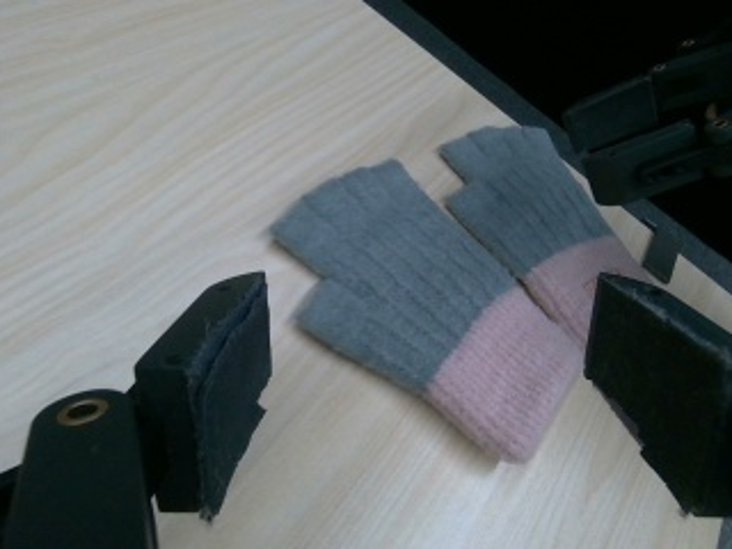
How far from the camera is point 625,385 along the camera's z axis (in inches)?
3.43

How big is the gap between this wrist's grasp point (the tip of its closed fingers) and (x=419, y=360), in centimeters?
10.9

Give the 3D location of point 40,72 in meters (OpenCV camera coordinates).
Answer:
(-0.164, -0.102, 0.255)

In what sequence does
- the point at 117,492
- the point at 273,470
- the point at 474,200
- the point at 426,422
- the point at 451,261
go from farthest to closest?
1. the point at 474,200
2. the point at 451,261
3. the point at 426,422
4. the point at 273,470
5. the point at 117,492

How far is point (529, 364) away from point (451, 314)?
0.042 m

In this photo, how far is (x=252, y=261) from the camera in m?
0.235

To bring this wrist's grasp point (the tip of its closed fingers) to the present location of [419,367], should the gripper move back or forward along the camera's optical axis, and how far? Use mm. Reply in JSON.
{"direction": "forward", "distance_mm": 103}

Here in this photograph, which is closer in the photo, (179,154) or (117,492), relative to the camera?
(117,492)

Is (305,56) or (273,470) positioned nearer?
(273,470)

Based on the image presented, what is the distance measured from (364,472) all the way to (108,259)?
140 millimetres

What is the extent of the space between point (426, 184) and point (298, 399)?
0.152 m

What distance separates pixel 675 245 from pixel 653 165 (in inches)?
7.14

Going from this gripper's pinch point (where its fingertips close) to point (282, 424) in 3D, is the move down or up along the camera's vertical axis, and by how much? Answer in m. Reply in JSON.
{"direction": "down", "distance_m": 0.053}

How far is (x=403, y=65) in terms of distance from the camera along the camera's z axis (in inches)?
13.76

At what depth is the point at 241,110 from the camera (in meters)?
0.282

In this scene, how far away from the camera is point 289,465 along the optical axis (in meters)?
0.194

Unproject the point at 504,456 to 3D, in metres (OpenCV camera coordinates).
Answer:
(0.058, 0.076, 0.204)

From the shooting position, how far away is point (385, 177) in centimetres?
27.7

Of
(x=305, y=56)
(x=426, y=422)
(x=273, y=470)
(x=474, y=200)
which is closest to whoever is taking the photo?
(x=273, y=470)

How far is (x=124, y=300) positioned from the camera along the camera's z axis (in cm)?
20.9

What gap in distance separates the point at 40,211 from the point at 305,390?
0.451 ft

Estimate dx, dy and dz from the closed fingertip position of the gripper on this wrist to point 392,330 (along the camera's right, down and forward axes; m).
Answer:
(-0.002, 0.018, 0.111)

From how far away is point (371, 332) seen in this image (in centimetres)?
22.2

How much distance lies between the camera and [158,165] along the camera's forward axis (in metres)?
0.247

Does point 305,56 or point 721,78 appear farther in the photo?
point 305,56

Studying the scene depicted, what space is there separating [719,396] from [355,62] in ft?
1.042

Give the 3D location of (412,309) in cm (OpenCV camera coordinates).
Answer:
(2.2, 1.7, 23.2)
